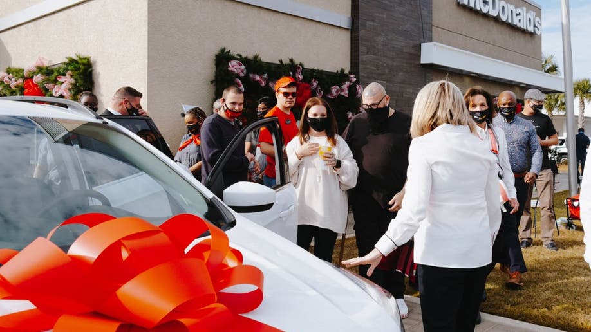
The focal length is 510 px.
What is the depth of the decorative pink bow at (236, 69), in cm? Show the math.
Edges: (228, 62), (245, 73)
Physical size ≈ 35.0 cm
Size in the image = √((245 − 228)² + (73 − 62)²) = 20 px
Distance from the camera = focal length × physical size ÷ size in the image = 510 × 35.0 ÷ 20 = 892.5 cm
